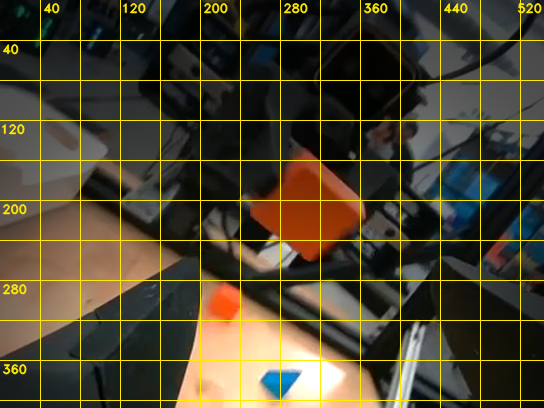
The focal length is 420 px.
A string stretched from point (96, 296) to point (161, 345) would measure 36 centimetres.
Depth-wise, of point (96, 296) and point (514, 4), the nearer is point (96, 296).
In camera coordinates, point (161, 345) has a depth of 8 centimetres.
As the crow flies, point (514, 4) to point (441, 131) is 128 centimetres.
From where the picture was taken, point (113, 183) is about 60 centimetres away.
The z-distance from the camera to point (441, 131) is 410 centimetres.
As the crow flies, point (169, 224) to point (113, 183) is 10 centimetres.
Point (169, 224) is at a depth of 58 centimetres.
